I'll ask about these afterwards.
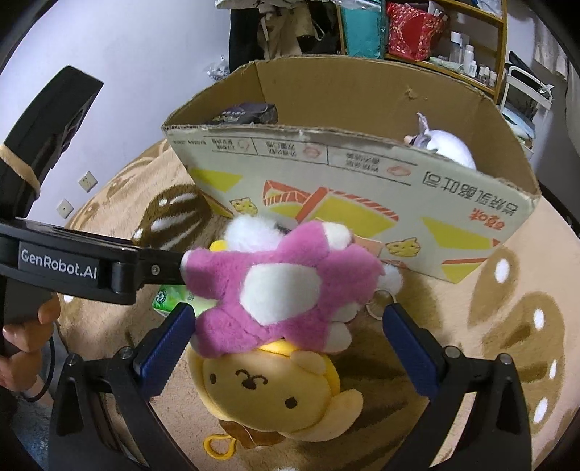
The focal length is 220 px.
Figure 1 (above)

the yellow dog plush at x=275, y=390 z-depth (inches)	3.9
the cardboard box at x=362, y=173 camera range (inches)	4.0
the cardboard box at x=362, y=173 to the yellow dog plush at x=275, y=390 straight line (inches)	4.7
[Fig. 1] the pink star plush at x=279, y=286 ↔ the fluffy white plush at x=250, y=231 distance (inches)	1.7
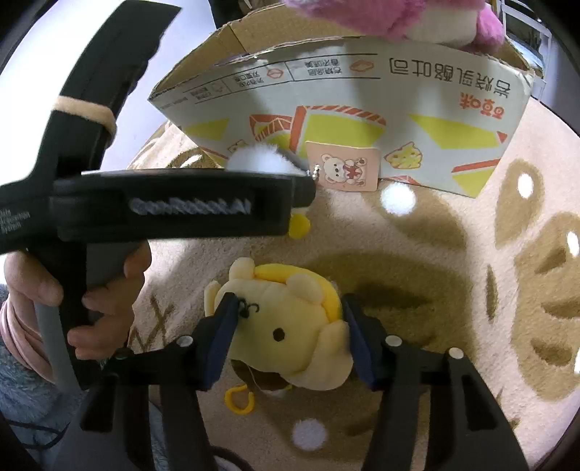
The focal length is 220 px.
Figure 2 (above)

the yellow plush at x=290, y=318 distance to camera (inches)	4.2
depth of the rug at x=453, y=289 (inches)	4.3
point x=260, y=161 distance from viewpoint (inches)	5.0
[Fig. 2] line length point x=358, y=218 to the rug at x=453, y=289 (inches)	3.3
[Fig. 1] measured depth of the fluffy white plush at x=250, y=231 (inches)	5.5
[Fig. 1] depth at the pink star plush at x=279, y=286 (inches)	4.4
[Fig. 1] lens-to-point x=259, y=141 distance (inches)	4.3
